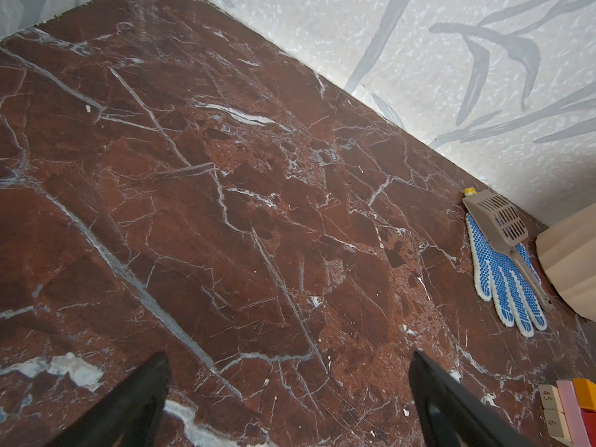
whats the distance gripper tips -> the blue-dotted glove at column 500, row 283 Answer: Around 410 mm to the blue-dotted glove at column 500, row 283.
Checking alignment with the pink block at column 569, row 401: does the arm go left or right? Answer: For the pink block at column 569, row 401, it's right.
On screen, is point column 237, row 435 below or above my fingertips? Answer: Point column 237, row 435 appears below the fingertips in the image.
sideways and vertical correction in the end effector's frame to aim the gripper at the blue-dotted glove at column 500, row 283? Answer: Move 310 mm to the right and 149 mm down.
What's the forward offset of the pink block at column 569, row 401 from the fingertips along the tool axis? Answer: Roughly 105 mm.
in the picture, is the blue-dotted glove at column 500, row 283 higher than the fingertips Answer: Yes.
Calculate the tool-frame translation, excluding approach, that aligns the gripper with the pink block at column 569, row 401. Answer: In the gripper frame, pointing the fingers straight at the pink block at column 569, row 401 calls for a shift of 324 mm to the right and 212 mm down.
